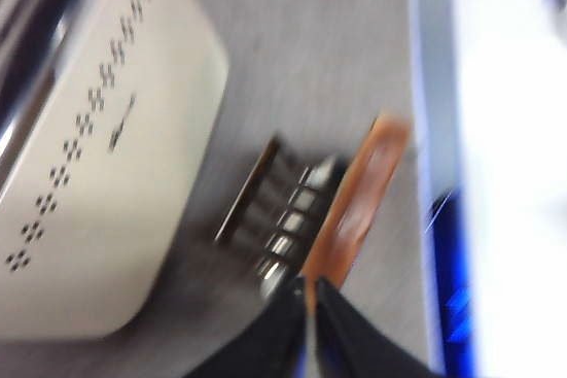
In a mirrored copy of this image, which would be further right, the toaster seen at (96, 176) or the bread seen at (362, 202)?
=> The toaster
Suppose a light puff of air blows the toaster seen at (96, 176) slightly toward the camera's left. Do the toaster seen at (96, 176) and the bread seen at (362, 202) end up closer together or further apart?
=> Further apart
